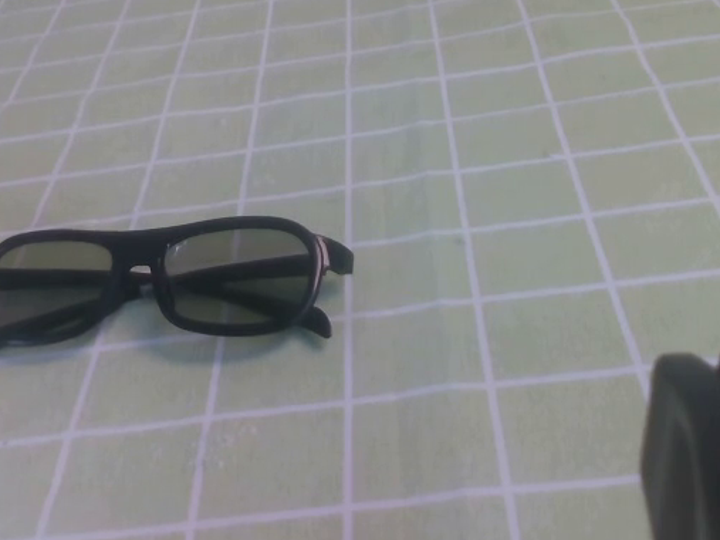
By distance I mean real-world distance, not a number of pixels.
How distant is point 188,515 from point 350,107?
247 mm

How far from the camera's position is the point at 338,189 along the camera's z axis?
40.6 cm

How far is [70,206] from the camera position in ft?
1.420

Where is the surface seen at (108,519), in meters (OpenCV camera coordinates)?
(-0.083, 0.082, 0.291)

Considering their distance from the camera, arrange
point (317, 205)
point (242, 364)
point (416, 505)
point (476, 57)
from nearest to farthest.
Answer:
1. point (416, 505)
2. point (242, 364)
3. point (317, 205)
4. point (476, 57)

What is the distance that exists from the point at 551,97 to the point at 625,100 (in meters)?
0.036

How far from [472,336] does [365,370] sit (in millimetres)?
42

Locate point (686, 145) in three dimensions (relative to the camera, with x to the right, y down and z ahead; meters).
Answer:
(0.148, -0.056, 0.386)

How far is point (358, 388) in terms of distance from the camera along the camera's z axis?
1.027ft

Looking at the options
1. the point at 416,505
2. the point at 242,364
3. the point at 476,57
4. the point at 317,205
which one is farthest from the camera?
the point at 476,57

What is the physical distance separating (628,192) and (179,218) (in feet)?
0.673

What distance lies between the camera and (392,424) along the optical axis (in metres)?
0.299

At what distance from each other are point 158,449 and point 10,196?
0.203m

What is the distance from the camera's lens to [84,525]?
0.952 feet

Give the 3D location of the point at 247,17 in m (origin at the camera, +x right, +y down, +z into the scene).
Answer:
(-0.073, -0.164, 0.565)

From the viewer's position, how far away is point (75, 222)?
0.421m

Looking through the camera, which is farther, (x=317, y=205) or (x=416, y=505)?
(x=317, y=205)

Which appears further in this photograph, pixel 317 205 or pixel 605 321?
pixel 317 205

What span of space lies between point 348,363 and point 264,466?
51 mm

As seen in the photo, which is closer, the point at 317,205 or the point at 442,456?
the point at 442,456

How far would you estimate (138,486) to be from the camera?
0.979 ft

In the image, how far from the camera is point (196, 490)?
0.960 feet

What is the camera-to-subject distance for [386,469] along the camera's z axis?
28.5 cm
